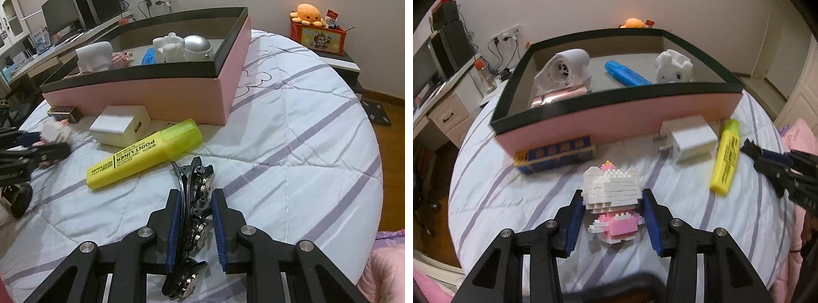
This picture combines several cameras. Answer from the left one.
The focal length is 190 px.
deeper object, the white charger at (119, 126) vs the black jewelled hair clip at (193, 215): white charger
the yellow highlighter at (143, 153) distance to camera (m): 0.14
